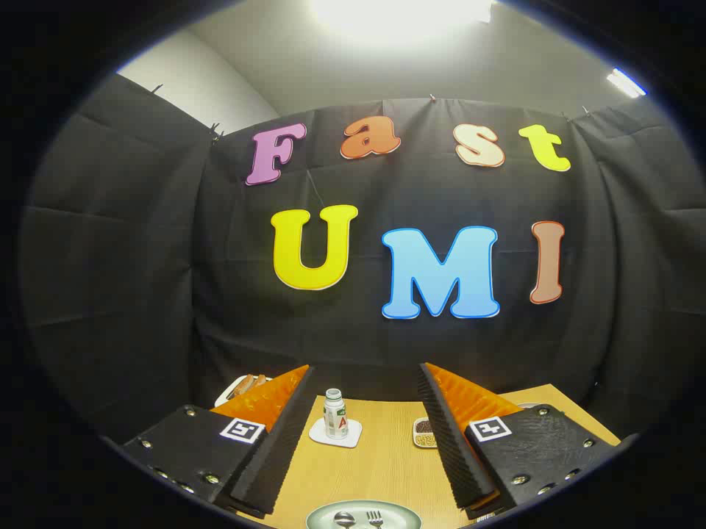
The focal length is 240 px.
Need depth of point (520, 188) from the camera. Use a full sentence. From where the picture was taken, point (520, 188) is about 56.0 centimeters away.
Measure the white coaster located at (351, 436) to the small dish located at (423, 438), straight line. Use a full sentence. As the crow flies, the white coaster located at (351, 436) to the small dish located at (423, 438) is 19.6 centimeters.
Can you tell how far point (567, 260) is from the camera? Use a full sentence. The estimated depth of point (567, 260) from the camera is 52.8 centimeters.
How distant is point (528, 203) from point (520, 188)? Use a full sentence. Point (520, 188) and point (528, 203) are 6.1 centimeters apart.
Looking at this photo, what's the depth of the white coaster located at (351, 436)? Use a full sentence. The depth at the white coaster located at (351, 436) is 47.4 centimeters.
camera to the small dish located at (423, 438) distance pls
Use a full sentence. In camera coordinates, the small dish located at (423, 438) has a depth of 43.9 centimeters.
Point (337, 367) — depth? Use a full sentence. Measured from the camera, point (337, 367) is 67.3 centimeters away.
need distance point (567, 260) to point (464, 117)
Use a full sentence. The distance of point (567, 260) from point (464, 117) is about 65.9 centimeters.
